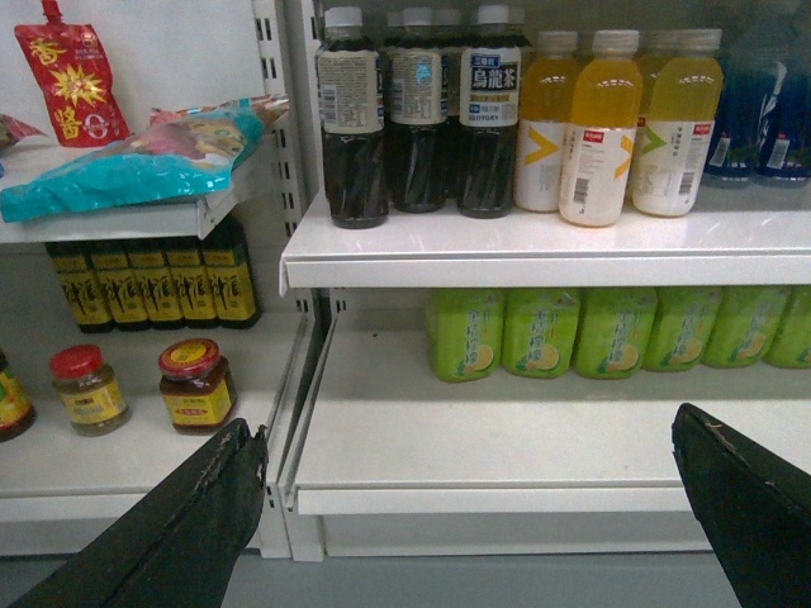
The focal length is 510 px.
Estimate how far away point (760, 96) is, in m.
0.62
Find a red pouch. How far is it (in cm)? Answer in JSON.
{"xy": [70, 82], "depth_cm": 68.1}
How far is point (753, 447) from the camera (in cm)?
8.4
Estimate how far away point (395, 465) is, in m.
0.62
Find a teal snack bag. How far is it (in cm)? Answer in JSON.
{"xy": [128, 166], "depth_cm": 44.6}
